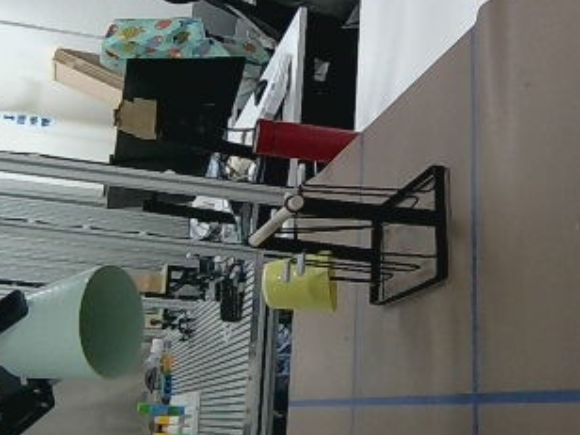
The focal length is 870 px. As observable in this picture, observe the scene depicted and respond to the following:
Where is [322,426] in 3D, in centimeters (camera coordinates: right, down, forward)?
(5.2, 32.1, 136.8)

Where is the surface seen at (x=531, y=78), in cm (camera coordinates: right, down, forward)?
(22.6, -13.0, 79.3)

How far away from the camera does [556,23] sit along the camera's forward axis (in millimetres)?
755

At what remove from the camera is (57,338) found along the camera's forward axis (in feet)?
2.08

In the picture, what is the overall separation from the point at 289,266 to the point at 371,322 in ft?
0.71

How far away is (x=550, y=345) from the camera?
0.72 meters

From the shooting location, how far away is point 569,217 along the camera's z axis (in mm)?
705

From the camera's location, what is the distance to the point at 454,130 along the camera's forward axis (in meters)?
0.96

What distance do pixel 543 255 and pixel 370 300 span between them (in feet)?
1.47

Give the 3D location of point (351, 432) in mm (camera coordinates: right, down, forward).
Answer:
(86, 296, 1225)

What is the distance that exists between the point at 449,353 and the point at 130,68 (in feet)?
5.32

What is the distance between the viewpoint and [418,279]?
1018 millimetres

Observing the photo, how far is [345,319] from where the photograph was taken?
131.1 centimetres

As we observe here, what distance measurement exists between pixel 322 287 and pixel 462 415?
250 millimetres

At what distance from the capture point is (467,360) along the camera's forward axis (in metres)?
0.87

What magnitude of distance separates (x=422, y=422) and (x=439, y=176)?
274 mm

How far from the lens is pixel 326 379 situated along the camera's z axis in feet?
4.54
